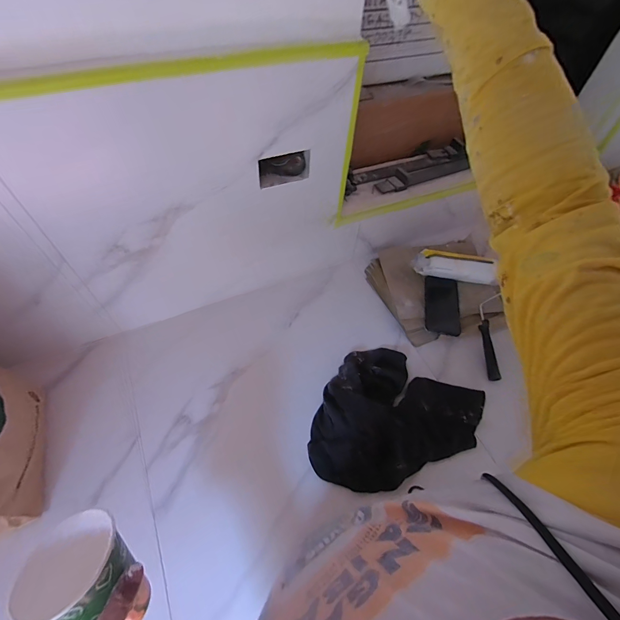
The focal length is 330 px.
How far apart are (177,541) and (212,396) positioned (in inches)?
9.88

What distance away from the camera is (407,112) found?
910 millimetres

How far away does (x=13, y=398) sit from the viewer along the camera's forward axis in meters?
0.568

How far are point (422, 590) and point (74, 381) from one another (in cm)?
75.7

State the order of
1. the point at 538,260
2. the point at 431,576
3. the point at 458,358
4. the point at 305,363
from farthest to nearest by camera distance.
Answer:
the point at 305,363 → the point at 458,358 → the point at 538,260 → the point at 431,576

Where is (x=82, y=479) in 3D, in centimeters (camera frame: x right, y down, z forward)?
(-41.5, 30.9, 60.4)

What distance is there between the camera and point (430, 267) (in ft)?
2.857

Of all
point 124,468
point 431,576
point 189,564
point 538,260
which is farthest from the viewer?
point 124,468

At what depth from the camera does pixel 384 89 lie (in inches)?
35.96

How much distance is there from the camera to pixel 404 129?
959 millimetres

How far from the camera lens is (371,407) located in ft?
2.064

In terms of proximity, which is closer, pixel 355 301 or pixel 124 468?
pixel 124 468

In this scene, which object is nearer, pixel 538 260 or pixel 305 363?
pixel 538 260

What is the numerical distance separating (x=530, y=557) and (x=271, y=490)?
509 mm

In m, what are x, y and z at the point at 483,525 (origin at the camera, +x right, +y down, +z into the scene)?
(0.109, 0.135, 0.208)

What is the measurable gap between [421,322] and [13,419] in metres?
0.813

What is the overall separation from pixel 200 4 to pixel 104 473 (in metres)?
0.985

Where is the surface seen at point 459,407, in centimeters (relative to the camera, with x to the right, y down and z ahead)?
(31.8, 20.6, 70.3)

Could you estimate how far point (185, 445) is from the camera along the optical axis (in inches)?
25.41

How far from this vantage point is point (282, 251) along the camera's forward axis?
2.937ft

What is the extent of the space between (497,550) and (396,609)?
2.64 inches

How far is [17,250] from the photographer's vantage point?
54.7cm

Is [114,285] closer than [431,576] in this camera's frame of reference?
No
